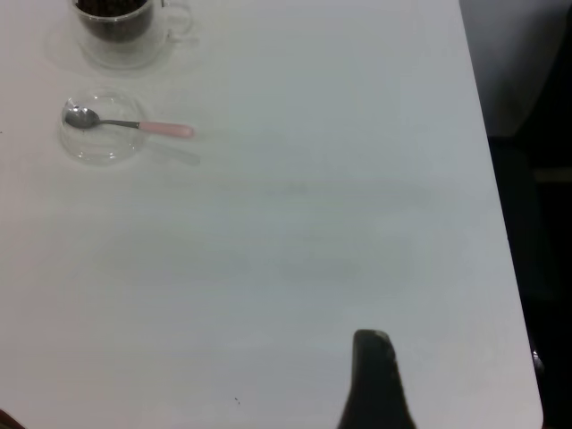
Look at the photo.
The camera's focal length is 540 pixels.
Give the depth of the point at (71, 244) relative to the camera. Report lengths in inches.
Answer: 19.4 inches
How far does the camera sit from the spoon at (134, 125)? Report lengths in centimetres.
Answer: 55.8 centimetres
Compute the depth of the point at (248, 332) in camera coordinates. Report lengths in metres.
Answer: 0.464 metres
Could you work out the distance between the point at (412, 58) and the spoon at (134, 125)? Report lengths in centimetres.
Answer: 31.8 centimetres
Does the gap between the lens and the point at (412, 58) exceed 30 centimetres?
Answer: yes
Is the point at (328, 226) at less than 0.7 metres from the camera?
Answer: yes
